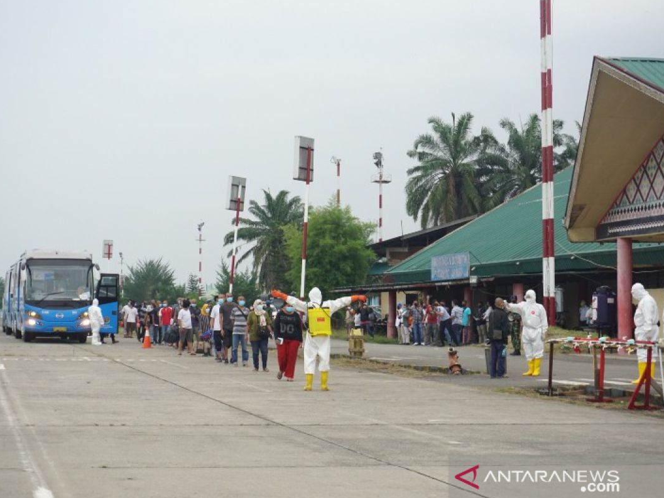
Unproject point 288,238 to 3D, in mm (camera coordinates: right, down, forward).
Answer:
(-2811, -683, 65819)

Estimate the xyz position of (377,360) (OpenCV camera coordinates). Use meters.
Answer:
(1.26, 3.11, 28.61)

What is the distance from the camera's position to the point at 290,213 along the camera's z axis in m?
79.0

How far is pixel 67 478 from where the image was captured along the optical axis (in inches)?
340

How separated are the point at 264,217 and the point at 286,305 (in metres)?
57.7

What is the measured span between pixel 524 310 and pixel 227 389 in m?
7.01

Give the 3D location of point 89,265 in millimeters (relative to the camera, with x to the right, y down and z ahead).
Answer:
(-9547, 643, 40552)

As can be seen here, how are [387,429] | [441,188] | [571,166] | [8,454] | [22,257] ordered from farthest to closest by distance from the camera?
[441,188] → [571,166] → [22,257] → [387,429] → [8,454]

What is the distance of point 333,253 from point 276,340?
132 ft

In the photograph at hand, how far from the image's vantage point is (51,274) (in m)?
40.1

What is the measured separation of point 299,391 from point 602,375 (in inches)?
208

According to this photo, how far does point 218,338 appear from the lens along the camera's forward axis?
2858cm

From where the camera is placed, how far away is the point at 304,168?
3347cm

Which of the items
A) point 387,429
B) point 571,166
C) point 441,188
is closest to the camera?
point 387,429

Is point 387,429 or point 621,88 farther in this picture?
point 621,88

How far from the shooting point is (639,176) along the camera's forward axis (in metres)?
31.6

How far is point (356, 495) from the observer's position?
26.6ft

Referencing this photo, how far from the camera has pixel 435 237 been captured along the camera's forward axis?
196 ft

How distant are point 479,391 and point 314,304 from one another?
11.3 feet

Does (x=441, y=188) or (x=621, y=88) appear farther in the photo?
(x=441, y=188)

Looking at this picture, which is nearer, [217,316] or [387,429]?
[387,429]

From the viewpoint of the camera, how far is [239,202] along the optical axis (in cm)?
4076

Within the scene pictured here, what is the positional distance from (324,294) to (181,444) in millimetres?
51733
